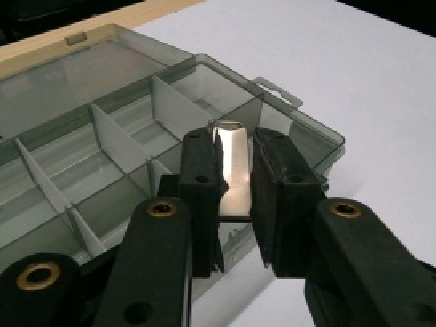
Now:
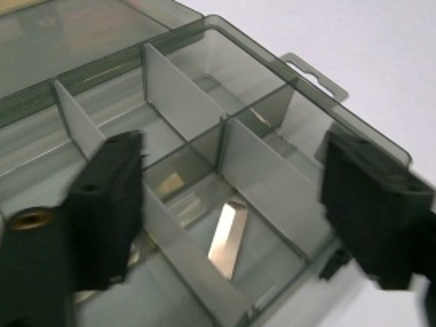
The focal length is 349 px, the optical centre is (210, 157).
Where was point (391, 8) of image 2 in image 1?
[345, 40]
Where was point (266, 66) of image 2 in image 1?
[242, 87]
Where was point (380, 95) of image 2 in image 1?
[336, 105]
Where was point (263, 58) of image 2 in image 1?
[239, 82]
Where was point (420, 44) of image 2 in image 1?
[368, 66]
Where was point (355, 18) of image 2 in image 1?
[315, 50]
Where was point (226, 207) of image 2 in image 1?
hidden
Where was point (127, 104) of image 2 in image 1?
[140, 123]
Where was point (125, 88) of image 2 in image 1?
[138, 111]
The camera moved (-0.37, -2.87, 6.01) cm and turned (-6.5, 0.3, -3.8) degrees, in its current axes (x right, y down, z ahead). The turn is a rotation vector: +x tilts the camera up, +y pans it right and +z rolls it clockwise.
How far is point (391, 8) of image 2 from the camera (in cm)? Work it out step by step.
Match in image 1: (345, 40)
Lens distortion: small
With the camera's turn undone = (345, 40) rotated by (6.5, -0.3, 3.8) degrees = (358, 4)
Parallax in x = 358 - 391 = -33 px
Pixels from centre = 358 - 210 = 148 px
Depth = (focal length · move right - pixels from centre · move ahead) / parallax = (349 · (-0.37) - 148 · 6.01) / (-33) = (-129.13 - 889.48) / (-33) = -1018.61 / (-33) = 30.9 cm
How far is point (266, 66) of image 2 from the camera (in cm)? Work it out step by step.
Match in image 1: (242, 87)
Lens distortion: small
With the camera's turn undone = (242, 87) rotated by (6.5, -0.3, 3.8) degrees = (247, 47)
Parallax in x = 247 - 266 = -19 px
Pixels from centre = 247 - 210 = 37 px
Depth = (focal length · move right - pixels from centre · move ahead) / parallax = (349 · (-0.37) - 37 · 6.01) / (-19) = (-129.13 - 222.37) / (-19) = -351.5 / (-19) = 18.5 cm
